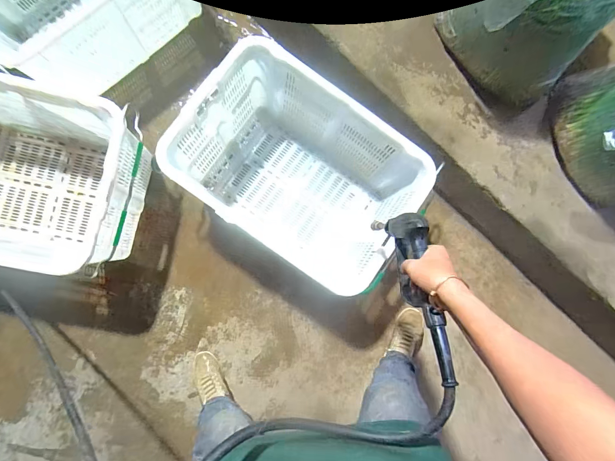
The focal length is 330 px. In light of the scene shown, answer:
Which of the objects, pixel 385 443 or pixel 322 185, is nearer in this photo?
pixel 385 443

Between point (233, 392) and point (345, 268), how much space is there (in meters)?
0.581

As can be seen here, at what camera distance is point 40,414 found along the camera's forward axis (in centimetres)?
107.8

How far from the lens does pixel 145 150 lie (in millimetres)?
1114

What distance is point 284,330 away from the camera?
119.1 centimetres

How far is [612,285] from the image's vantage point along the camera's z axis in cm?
106.3

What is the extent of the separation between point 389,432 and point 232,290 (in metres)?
0.742

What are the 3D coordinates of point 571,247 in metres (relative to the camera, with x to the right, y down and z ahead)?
(0.839, 0.055, 1.064)

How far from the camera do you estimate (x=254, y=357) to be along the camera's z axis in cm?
118.4

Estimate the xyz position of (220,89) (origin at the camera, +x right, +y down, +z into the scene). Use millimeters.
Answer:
(-239, -386, 917)

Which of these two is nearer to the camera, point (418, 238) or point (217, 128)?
point (418, 238)

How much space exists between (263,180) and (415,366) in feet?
2.664

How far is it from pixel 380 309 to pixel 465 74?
790 millimetres

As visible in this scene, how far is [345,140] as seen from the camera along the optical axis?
1094 millimetres

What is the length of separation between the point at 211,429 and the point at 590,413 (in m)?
0.644

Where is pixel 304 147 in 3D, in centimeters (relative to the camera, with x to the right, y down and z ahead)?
(-0.9, -29.9, 121.2)

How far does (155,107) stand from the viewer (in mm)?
1168

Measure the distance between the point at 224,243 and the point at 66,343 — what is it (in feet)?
1.940

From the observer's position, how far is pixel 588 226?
1042 mm

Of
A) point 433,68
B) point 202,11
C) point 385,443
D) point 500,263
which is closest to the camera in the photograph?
point 385,443

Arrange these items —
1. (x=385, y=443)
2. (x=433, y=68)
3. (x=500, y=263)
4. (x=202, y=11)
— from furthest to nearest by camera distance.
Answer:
(x=500, y=263) > (x=202, y=11) > (x=433, y=68) > (x=385, y=443)

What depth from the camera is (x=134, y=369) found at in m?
1.123
